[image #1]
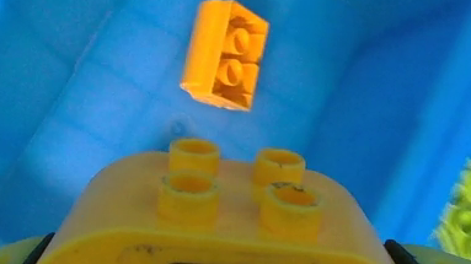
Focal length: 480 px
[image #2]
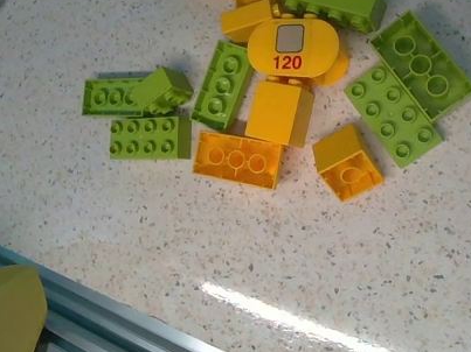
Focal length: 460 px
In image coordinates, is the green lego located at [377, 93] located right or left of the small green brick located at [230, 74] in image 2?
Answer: right
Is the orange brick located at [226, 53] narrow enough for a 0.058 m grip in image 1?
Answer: yes
